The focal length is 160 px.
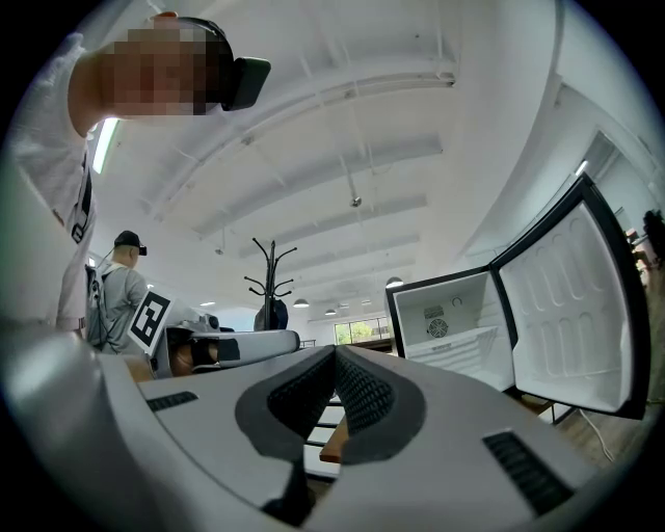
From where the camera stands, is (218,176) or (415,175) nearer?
(218,176)

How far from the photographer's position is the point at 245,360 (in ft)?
0.427

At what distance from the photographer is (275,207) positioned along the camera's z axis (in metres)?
3.557

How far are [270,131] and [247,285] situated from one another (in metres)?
5.236

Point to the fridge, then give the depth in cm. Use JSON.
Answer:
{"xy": [452, 321], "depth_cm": 66.7}

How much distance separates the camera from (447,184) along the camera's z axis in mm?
2854

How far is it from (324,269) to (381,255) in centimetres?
215.9

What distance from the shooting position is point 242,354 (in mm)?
130

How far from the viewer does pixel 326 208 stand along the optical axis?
12.354ft

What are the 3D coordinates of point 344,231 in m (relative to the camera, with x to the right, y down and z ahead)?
(0.304, -1.026, 4.453)

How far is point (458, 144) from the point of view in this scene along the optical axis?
198.1 cm

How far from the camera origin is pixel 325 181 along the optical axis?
3140mm

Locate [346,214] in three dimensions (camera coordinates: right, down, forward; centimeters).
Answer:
(33.1, -136.9, 399.0)

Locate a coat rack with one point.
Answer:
(267, 278)

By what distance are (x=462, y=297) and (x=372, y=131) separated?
3.074 m

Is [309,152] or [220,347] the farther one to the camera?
[309,152]

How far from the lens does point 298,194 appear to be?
131.75 inches

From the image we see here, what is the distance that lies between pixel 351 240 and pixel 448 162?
326.2 centimetres

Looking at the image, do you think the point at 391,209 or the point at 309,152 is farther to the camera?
the point at 391,209
